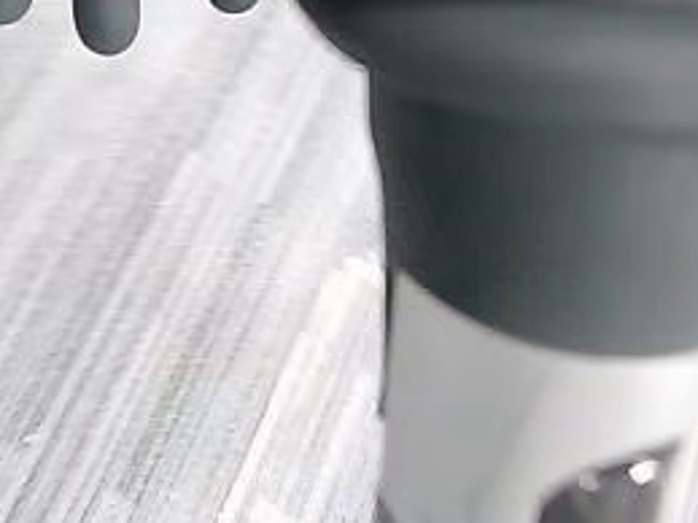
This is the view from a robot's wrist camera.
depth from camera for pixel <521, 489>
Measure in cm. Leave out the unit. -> 8.3
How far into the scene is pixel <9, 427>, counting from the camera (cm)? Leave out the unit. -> 59.7
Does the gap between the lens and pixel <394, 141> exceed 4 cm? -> Yes.
